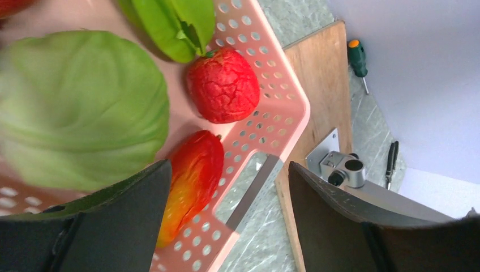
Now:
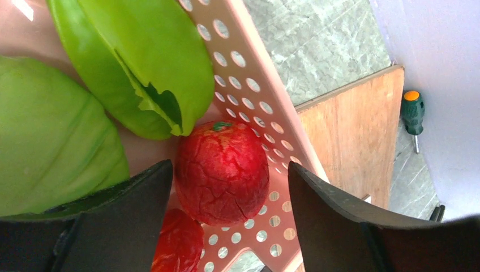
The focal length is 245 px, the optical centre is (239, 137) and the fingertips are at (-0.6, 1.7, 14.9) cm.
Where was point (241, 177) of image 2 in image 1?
[240, 78]
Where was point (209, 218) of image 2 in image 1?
[232, 114]
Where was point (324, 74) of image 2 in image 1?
[286, 29]
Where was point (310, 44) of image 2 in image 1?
[273, 6]
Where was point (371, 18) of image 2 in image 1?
out of view
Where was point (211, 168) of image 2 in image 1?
[221, 80]
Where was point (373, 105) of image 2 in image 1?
[326, 51]
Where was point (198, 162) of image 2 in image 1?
[211, 80]
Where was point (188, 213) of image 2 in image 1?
[214, 121]
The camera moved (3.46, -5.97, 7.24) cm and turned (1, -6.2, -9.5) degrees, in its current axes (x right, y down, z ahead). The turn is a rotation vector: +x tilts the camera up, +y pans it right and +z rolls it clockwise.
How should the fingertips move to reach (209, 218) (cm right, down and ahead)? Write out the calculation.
Match in image 1: (232, 114)
Lens distortion: small
With the camera's turn undone = (232, 114) rotated by (-1, 6.2, 9.5) degrees = (262, 120)
Parallax in y = 120 - 218 = -98 px
Pixels from centre = 120 - 137 = -17 px
Depth = (focal length × move down - pixels from centre × move ahead) / parallax = (245 × (-5.97) - (-17) × 7.24) / (-98) = (-1462.65 - (-123.08)) / (-98) = -1339.57 / (-98) = 13.7 cm
Right of the camera = (x - centre x) × depth / focal length = (209 - 239) × 13.7 / 245 = -1.7 cm
Down from the camera = (y - centre y) × depth / focal length = (218 - 137) × 13.7 / 245 = 4.5 cm
From the fingertips = (right, down, depth) - fingertips = (-1.7, 4.5, 13.7) - (-0.6, 1.7, 14.9) = (-1.1, 2.8, -1.2) cm
If I closed now, would that point be between the fingertips? maybe
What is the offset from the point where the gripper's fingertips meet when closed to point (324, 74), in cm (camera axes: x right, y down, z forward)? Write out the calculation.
Match in image 1: (286, 29)
Lens distortion: small
With the camera's turn undone = (286, 29) rotated by (-1, 6.2, 9.5) degrees = (331, 42)
Parallax in y = 42 - 74 = -32 px
Pixels from centre = 42 - 137 = -95 px
Depth = (focal length × move down - pixels from centre × move ahead) / parallax = (245 × (-5.97) - (-95) × 7.24) / (-32) = (-1462.65 - (-687.8)) / (-32) = -774.85 / (-32) = 24.2 cm
Right of the camera = (x - centre x) × depth / focal length = (324 - 239) × 24.2 / 245 = 8.4 cm
Down from the camera = (y - centre y) × depth / focal length = (74 - 137) × 24.2 / 245 = -6.2 cm
From the fingertips = (right, down, depth) - fingertips = (8.4, -6.2, 24.2) - (-0.6, 1.7, 14.9) = (9.0, -7.9, 9.3) cm
If I closed now, would that point be between the fingertips? no
